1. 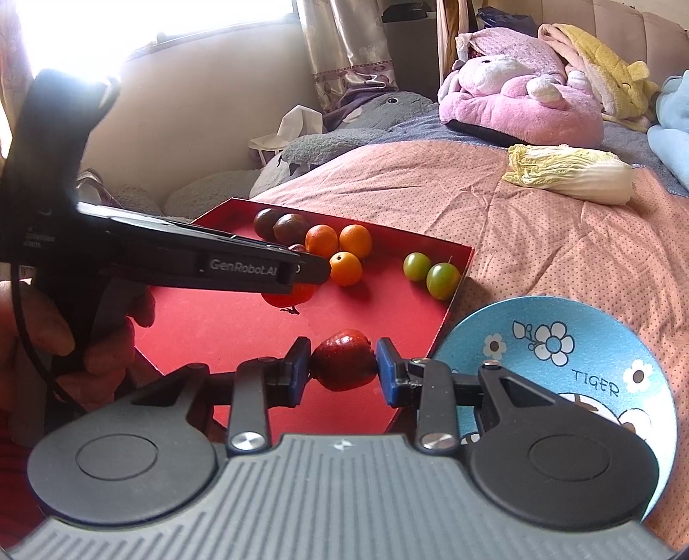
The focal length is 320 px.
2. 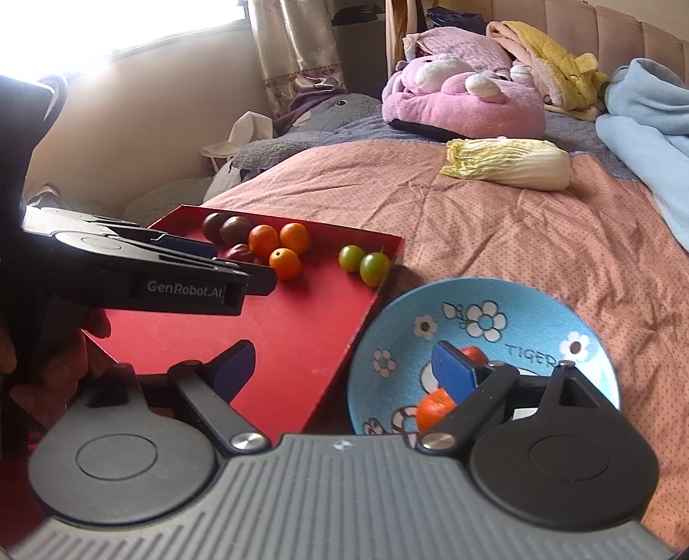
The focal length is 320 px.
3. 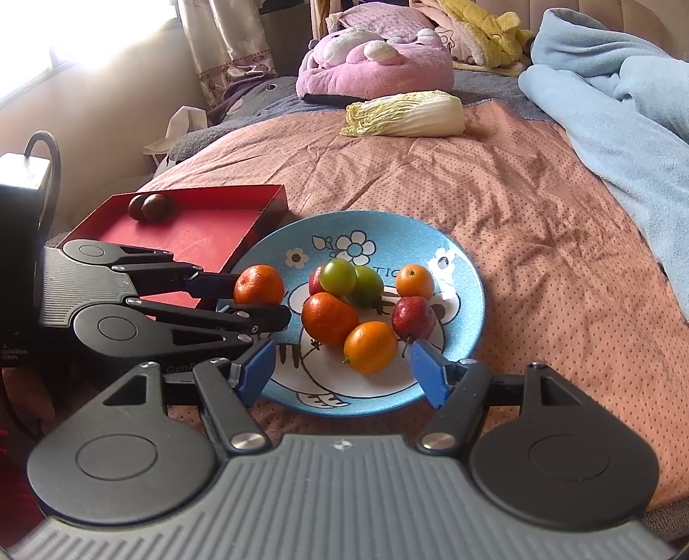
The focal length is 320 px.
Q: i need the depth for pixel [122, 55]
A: 941 mm
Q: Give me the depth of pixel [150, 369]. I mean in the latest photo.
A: 79 mm
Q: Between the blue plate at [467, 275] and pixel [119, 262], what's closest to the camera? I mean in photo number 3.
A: pixel [119, 262]
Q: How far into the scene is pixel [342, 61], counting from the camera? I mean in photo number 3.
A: 611 mm
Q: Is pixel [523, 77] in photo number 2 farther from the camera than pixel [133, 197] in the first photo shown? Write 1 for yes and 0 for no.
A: 0
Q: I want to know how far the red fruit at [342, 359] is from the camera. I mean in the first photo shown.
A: 125 mm
